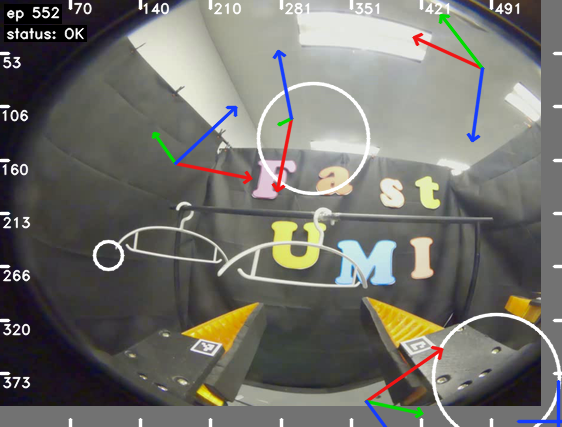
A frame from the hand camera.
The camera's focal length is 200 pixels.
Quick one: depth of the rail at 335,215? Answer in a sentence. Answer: The depth of the rail at 335,215 is 43.9 cm.
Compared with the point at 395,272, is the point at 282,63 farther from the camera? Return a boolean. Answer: true
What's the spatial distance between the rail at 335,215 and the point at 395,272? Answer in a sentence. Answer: Measured in 3D, the distance from the rail at 335,215 to the point at 395,272 is 83.3 cm.
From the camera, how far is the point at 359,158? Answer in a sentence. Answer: The camera depth at the point at 359,158 is 119.9 cm.
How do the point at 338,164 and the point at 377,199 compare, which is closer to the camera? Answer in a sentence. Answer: Of the two, the point at 338,164 and the point at 377,199, the one nearest the camera is the point at 377,199.
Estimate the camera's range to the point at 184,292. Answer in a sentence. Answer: The point at 184,292 has a depth from the camera of 106.9 cm.
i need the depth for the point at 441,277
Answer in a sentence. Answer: Looking through the camera, the point at 441,277 is about 78.1 cm away.
